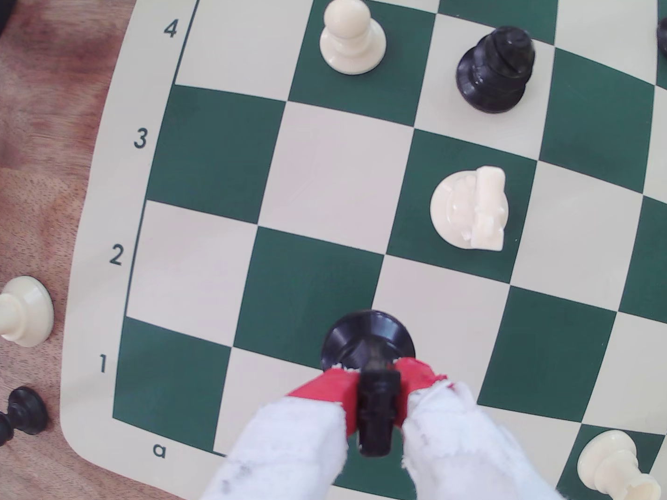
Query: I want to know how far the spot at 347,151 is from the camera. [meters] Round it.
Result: 0.16 m
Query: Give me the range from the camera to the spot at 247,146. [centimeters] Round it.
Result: 16 cm
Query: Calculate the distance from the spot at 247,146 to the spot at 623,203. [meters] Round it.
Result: 0.11 m
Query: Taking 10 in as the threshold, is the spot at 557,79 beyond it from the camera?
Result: nope
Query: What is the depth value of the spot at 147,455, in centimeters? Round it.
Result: 17 cm
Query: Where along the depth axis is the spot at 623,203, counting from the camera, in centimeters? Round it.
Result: 15 cm
